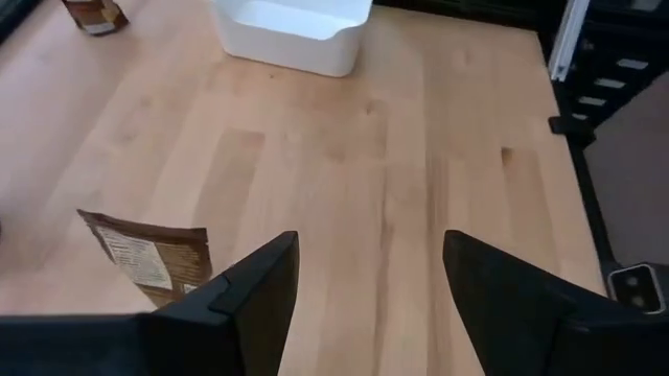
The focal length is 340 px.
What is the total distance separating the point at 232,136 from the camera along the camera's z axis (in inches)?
15.02

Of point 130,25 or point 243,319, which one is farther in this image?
point 130,25

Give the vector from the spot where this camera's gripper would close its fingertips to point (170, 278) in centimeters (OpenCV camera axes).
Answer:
(-13.0, 4.3, 13.2)

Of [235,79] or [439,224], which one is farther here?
[235,79]

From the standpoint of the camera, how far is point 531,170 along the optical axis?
39.9 cm

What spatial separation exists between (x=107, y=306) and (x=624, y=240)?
51.3cm

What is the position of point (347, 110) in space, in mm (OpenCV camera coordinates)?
(13, -100, 416)

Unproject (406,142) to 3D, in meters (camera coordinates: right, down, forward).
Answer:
(0.081, -0.058, 0.401)

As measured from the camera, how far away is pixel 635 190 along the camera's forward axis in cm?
40.2

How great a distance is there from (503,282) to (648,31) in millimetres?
684

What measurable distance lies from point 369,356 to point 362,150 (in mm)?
213

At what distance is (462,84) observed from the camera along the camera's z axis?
459mm

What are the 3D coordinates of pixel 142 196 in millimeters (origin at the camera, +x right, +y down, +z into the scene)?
(-194, 5, 335)

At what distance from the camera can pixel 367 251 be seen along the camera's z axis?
1.085ft

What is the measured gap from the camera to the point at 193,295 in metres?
0.065

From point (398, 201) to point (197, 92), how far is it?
0.273 meters

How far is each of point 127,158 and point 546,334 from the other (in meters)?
0.397

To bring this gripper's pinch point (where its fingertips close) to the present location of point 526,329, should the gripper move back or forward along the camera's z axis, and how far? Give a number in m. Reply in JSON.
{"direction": "back", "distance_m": 0.044}

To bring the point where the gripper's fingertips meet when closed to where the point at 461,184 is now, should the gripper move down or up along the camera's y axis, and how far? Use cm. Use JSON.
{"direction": "up", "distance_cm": 2.7}

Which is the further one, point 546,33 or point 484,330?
point 546,33

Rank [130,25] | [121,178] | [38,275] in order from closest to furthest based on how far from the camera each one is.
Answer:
[38,275], [121,178], [130,25]

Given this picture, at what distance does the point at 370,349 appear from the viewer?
28.8cm

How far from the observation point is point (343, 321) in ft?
0.975

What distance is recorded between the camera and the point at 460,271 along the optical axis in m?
0.092

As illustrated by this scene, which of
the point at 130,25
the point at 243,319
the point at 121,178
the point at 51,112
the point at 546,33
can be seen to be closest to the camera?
the point at 243,319

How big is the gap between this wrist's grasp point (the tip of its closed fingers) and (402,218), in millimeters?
249

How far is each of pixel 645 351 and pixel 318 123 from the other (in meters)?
0.378
